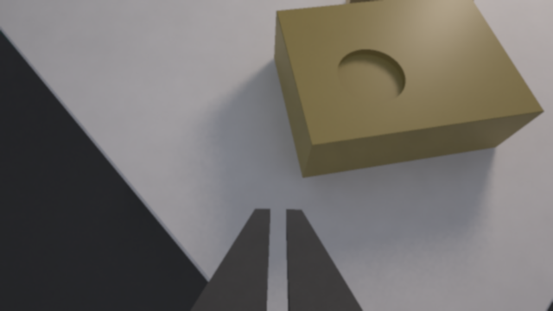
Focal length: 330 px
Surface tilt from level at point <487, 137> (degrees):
90
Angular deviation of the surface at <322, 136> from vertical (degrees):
90
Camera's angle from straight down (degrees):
27
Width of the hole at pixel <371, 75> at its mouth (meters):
0.047
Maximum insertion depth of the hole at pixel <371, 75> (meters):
0.005
